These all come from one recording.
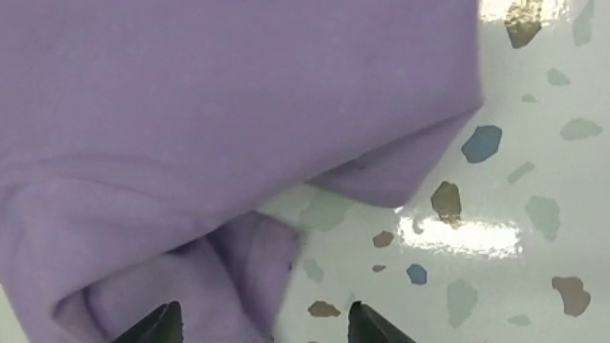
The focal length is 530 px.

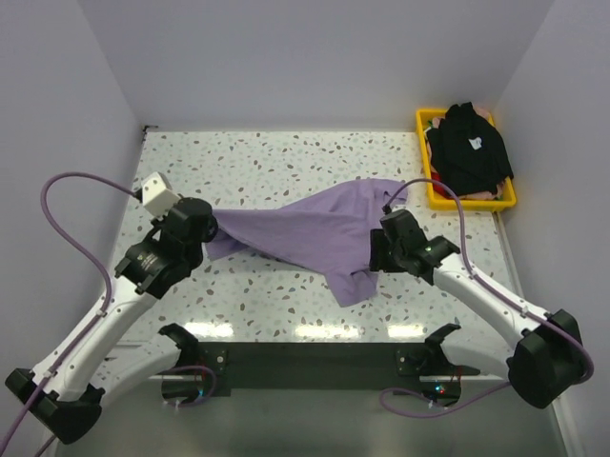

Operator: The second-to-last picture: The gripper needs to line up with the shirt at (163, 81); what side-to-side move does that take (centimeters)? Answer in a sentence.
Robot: Taken left-right from the claw, the shirt at (163, 81) is located 4.0 centimetres to the left.
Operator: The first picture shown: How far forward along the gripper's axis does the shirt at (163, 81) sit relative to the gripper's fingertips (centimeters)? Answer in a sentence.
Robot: Only counting the approach direction, the shirt at (163, 81) is forward of the fingertip plane by 10.2 centimetres.
